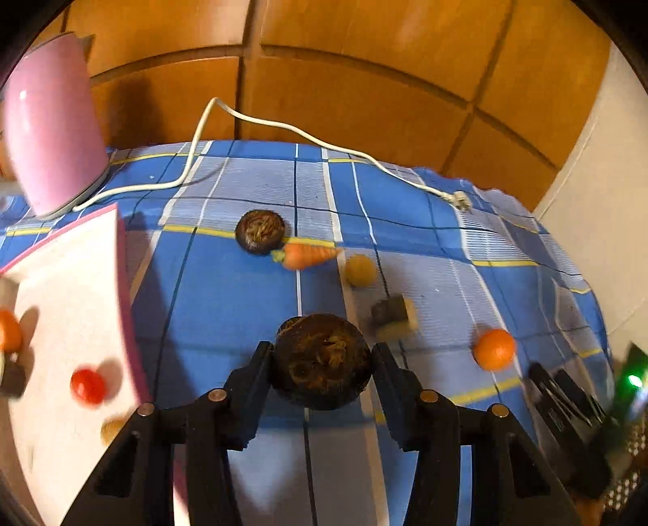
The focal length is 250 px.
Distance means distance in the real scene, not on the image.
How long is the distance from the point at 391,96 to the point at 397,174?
13.6 cm

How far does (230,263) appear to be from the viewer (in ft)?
0.64

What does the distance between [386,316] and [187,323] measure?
0.454 ft

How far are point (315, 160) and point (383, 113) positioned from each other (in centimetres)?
15.3

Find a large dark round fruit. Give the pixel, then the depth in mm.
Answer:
(322, 360), 97 mm

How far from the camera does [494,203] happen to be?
0.43 m

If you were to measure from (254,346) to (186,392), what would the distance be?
0.181 feet

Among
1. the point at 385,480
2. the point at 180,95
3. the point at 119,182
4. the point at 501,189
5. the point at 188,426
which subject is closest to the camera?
the point at 188,426

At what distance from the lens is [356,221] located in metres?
0.26

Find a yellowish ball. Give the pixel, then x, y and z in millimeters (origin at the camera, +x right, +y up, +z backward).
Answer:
(361,270), at (32, 9, -200)

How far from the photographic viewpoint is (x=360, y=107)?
32.2cm

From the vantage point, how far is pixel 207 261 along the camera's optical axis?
0.19 metres

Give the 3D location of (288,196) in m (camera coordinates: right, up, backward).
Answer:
(-0.036, 0.094, -0.262)

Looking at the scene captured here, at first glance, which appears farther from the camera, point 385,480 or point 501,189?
point 501,189

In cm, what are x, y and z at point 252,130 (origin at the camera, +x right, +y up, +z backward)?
(-11.3, 24.5, -33.8)

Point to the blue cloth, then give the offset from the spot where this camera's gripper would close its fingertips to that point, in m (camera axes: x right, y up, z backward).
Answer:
(227, 291), offset (-0.070, 0.027, -0.046)

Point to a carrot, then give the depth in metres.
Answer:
(308,256), 0.197 metres

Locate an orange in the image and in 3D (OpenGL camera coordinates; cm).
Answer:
(494, 349), at (14.3, -5.6, -16.3)

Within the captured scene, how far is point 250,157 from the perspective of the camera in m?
0.30

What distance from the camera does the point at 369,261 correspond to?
205 millimetres

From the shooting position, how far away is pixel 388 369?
0.09 meters
